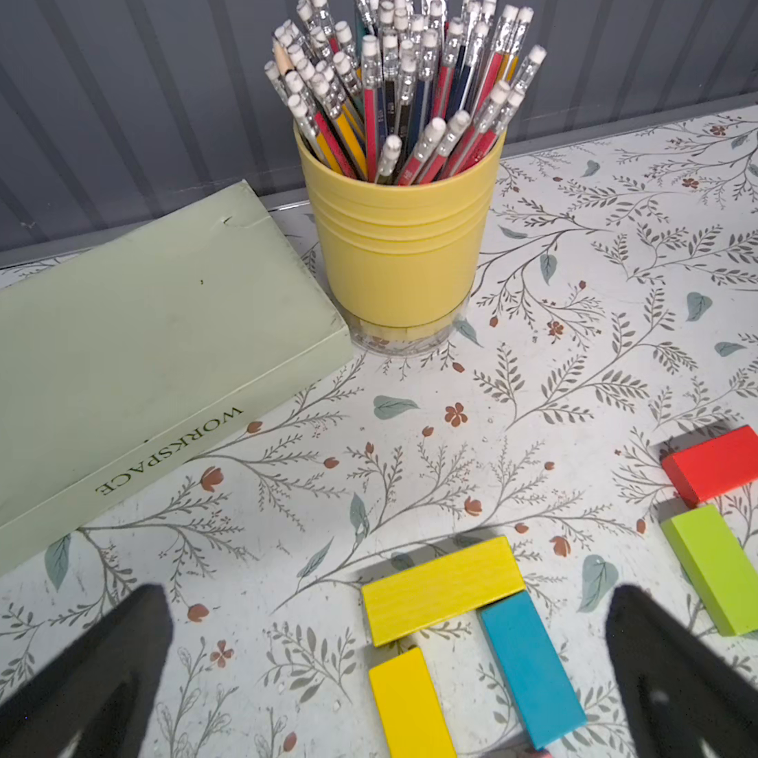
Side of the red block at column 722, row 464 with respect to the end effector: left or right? Right.
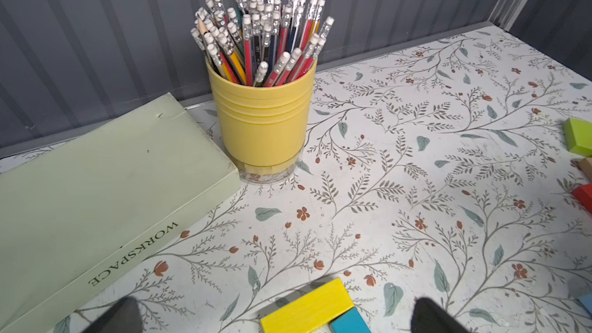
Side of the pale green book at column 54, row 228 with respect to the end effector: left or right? Left.
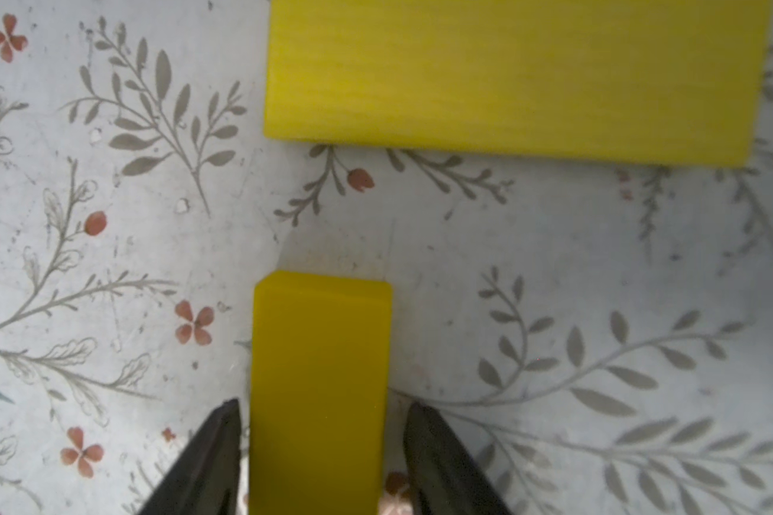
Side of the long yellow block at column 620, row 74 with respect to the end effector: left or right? Right.
